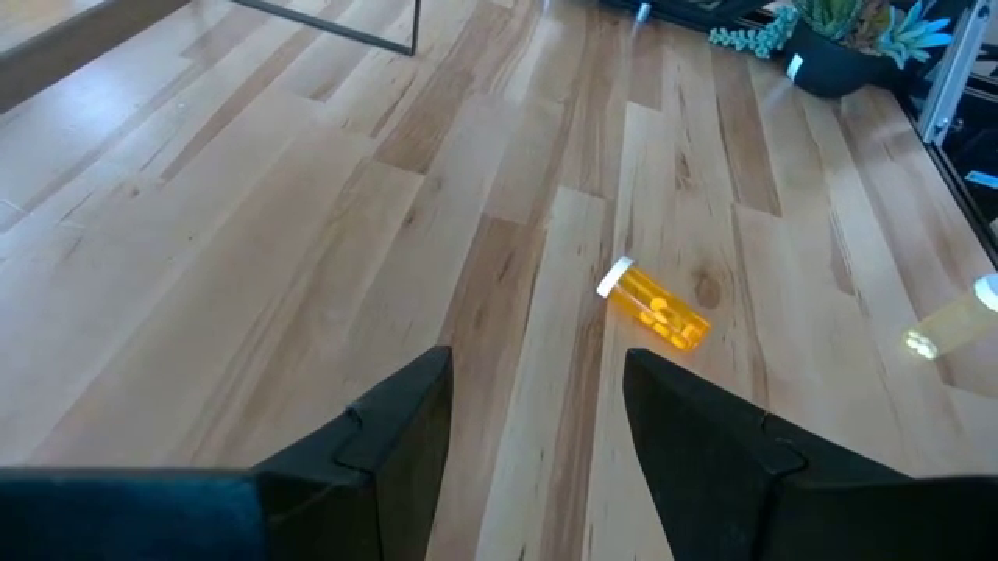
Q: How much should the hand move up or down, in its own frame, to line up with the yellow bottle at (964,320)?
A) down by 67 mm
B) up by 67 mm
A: A
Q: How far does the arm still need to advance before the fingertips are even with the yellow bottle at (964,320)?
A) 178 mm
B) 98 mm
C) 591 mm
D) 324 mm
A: A
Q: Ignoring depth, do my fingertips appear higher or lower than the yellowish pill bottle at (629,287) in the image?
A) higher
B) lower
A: B
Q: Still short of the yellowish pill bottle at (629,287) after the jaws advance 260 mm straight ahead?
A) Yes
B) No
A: B
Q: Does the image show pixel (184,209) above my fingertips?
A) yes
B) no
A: A
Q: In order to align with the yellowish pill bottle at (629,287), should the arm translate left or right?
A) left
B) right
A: B
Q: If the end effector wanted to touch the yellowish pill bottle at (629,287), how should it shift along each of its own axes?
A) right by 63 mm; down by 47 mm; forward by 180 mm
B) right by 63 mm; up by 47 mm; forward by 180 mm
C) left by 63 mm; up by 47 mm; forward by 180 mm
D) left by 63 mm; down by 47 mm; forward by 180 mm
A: A
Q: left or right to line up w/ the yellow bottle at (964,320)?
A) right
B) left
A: A
